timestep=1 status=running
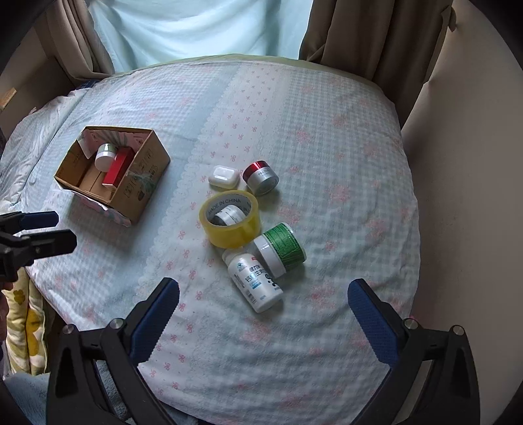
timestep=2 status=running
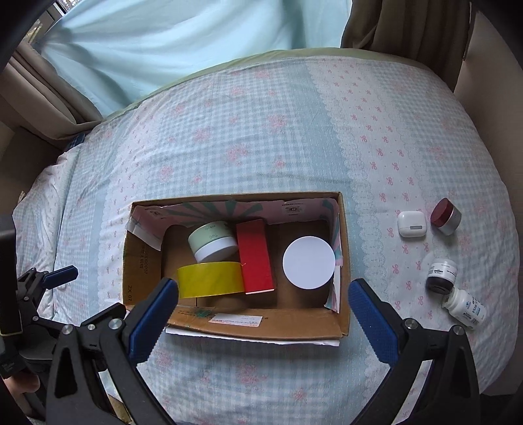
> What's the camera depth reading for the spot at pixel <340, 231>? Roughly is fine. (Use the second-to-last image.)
About 0.34 meters.
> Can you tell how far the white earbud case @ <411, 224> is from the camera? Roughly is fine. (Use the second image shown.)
Estimated at 0.26 meters.
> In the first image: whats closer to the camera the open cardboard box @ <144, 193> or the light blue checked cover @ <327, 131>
The open cardboard box sits closer.
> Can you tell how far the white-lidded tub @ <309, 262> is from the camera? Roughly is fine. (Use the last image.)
0.25 meters, roughly.
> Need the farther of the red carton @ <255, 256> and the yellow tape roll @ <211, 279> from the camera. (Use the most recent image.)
The red carton, by depth.
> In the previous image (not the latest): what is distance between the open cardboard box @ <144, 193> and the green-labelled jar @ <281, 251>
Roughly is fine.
About 0.30 meters, straight-line.
